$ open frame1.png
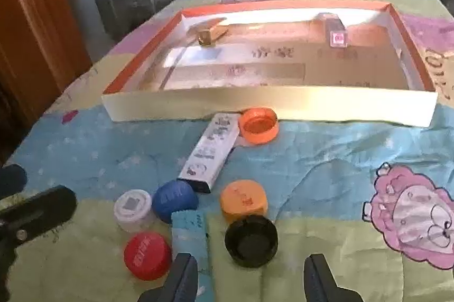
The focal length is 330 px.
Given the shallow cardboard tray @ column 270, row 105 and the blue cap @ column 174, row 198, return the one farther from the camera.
shallow cardboard tray

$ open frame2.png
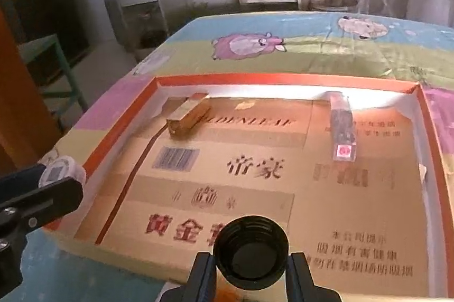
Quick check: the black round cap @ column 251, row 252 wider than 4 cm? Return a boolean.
False

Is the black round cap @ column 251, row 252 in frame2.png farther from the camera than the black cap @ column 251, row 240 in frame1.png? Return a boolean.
False

